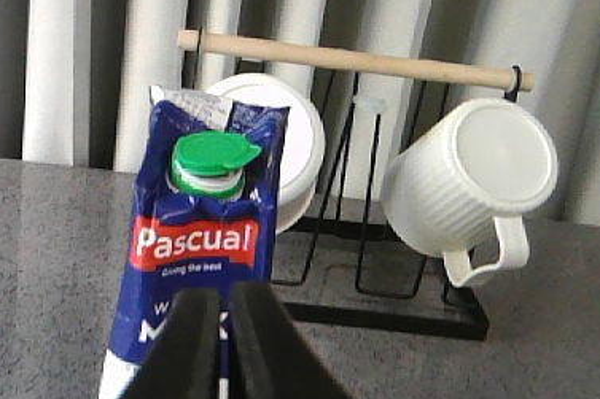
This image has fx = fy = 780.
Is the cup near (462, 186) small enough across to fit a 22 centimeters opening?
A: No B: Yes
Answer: B: Yes
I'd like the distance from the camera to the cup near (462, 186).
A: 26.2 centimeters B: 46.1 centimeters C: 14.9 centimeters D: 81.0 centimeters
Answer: B: 46.1 centimeters
